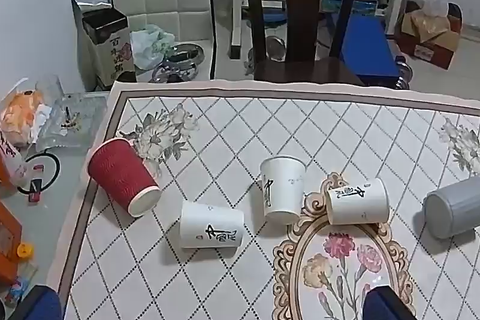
Imagine showing someone this image flipped left-to-right; which object would they see farther left, the white printed cup near [205, 224] or the red ribbed cup near [118, 170]? The white printed cup
Sweeping your eyes right to left across the picture, which one do you see second, the red ribbed cup near [118, 170] or the white printed cup near [205, 224]? The red ribbed cup
